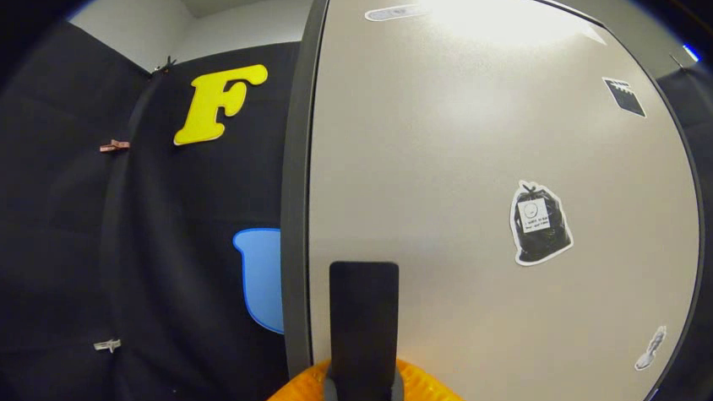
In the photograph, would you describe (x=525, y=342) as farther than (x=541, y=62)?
No

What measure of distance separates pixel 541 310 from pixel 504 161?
0.114 metres

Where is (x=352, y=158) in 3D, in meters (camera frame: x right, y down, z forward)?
(-0.002, -0.028, 0.158)

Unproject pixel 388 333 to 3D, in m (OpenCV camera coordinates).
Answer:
(0.014, 0.065, 0.104)

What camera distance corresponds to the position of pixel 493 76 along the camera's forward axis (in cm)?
17.0

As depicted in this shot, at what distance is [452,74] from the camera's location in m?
0.170

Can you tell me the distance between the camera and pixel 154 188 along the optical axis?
22.45 inches

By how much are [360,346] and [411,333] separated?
1.88 inches

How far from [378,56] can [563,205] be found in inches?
6.98

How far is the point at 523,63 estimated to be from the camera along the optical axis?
0.173 meters

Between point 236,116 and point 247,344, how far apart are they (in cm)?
64.3

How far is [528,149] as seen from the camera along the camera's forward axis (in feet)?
0.512

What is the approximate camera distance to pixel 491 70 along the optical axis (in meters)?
0.171

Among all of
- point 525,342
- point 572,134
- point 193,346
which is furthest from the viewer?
point 193,346

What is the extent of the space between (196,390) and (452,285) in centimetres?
80.9

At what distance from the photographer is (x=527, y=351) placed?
129mm

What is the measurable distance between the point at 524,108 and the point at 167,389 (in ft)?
3.252

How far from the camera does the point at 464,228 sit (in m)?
0.148

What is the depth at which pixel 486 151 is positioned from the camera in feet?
0.514

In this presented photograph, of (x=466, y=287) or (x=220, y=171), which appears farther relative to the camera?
(x=220, y=171)

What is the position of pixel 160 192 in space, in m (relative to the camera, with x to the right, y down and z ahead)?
(-0.506, -0.046, 0.574)

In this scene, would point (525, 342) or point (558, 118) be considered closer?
point (525, 342)

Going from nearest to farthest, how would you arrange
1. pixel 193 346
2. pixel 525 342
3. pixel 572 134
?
pixel 525 342, pixel 572 134, pixel 193 346
